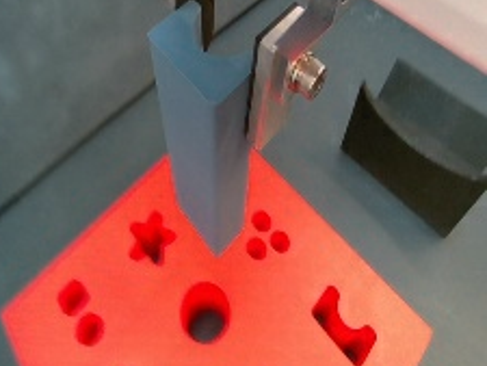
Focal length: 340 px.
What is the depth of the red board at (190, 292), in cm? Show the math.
Physical span ≈ 29.1 cm
Endpoints: (20, 292), (395, 292)
Span in the image = 395 - 20 = 375 px
Distance = focal length * physical span / span in the image = 340 * 29.1 / 375 = 26.4 cm
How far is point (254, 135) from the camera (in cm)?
12.9
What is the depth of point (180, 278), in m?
0.267
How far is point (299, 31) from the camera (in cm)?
10.5
